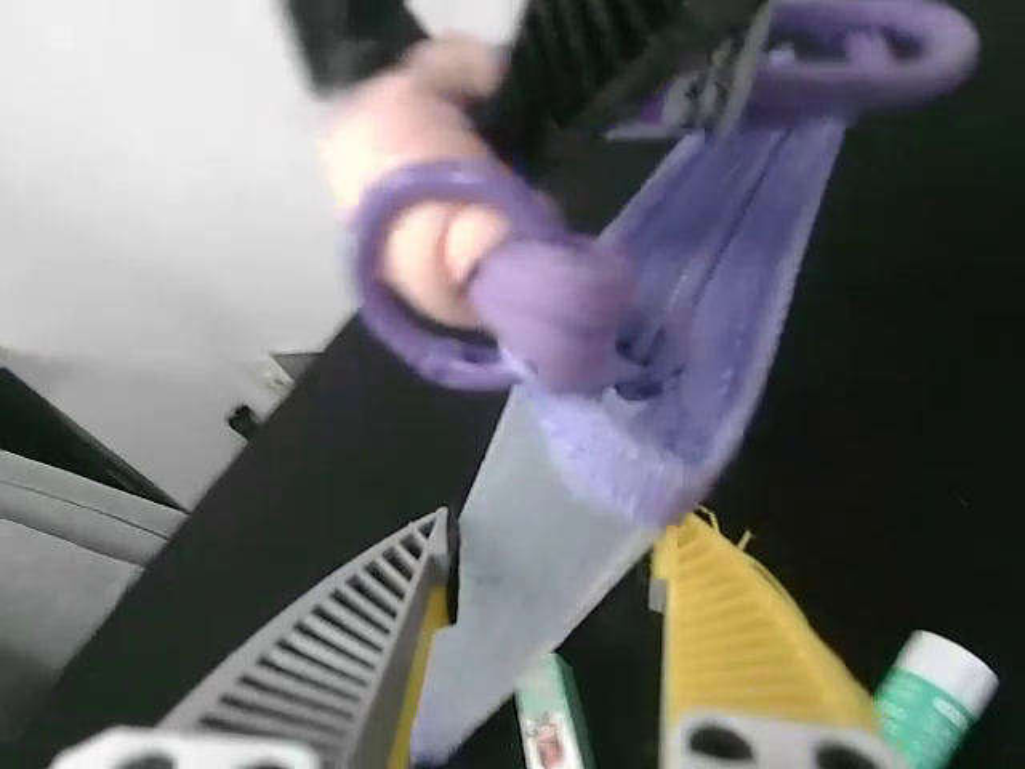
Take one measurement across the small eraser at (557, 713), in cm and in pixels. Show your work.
Actual size ≈ 2.2 cm
Endpoints: (519, 720), (580, 709)
Size in pixels = √((580 − 519)² + (720 − 709)²) = 62 px
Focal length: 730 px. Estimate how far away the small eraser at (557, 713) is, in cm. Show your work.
Distance = focal length × actual size ÷ size in pixels = 730 × 2.2 ÷ 62 = 25.9 cm
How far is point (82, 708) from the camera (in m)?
0.40
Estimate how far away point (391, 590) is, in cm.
10.6
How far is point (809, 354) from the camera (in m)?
0.31
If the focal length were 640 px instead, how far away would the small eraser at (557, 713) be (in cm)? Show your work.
Distance = focal length × actual size ÷ size in pixels = 640 × 2.2 ÷ 62 = 22.7 cm
